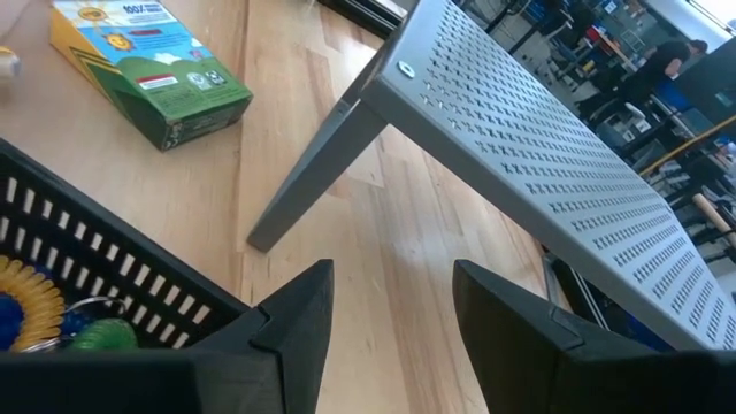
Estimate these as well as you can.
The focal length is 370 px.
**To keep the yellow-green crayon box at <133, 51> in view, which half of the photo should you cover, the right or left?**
right

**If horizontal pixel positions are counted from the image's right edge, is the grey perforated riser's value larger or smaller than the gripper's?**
smaller

